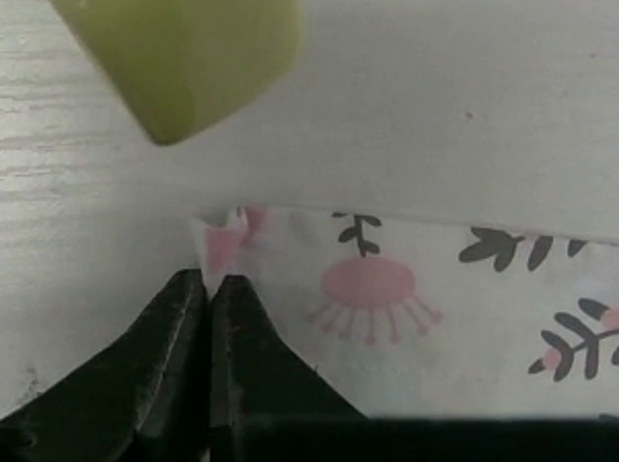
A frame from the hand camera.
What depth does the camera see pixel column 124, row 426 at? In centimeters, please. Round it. approximately 8 centimeters
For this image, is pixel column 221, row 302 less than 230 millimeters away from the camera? yes
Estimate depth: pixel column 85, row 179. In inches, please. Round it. approximately 6 inches
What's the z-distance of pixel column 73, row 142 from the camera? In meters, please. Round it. approximately 0.14 meters
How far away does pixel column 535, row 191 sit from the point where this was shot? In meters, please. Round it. approximately 0.16 meters
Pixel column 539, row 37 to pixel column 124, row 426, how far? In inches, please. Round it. approximately 4 inches
